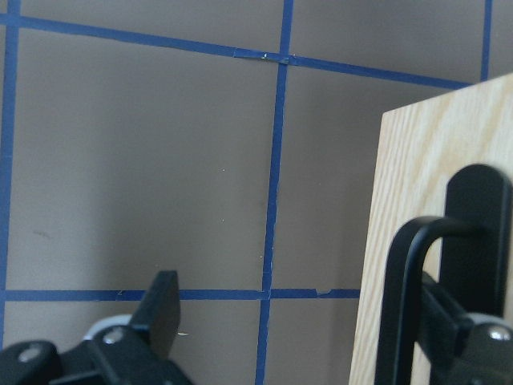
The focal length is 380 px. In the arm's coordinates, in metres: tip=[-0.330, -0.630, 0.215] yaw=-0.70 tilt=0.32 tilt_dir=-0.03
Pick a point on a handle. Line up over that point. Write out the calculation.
Handle: pixel (409, 281)
Spot straight below the gripper: (224, 229)
Offset right in the picture ≈ 0.034 m
Offset up in the picture ≈ 0.006 m, ignoring height (the point only appears below the landing spot because of the viewpoint)
Picture right, in the arm's axes = (cos(yaw), sin(yaw)) = (cos(-0.70), sin(-0.70)) = (0.765, -0.644)
Picture up, in the arm's axes = (-sin(yaw), cos(yaw)) = (0.644, 0.765)
Move = offset right × picture right + offset up × picture up = 0.034 × (0.765, -0.644) + 0.006 × (0.644, 0.765) = (0.030, -0.017) m
Target = tip + move = (-0.330, -0.630) + (0.030, -0.017) = (-0.300, -0.647) m
Length of the move = √(0.030² + (-0.017)²) = 0.034 m
Lined up already (within 0.02 m)? 0.034 ≥ 0.02, so no
